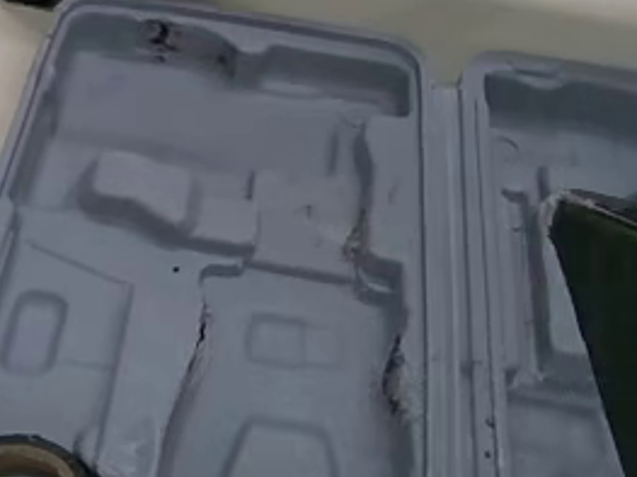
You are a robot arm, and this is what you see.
Do you think pixel [6, 427] or pixel [594, 6] is closer to the camera?
Answer: pixel [6, 427]
Quick one: depth of pixel [30, 216]?
Answer: about 250mm
Estimate the distance from the camera to pixel [628, 468].
Answer: about 97mm
If I'm looking through this camera, how far away is pixel [64, 352]?
Answer: about 231mm
Less than 100mm from the camera: is that where pixel [136, 361] is? Yes or no?
Answer: no
If I drew a straight line from pixel [64, 352] to pixel [136, 361], how long would it be?
Answer: about 19mm
I'd like the distance from the camera to pixel [425, 141].
Answer: about 276mm
Roughly how far is pixel [594, 6] from pixel [30, 216] in the actual scene?
Answer: about 222mm
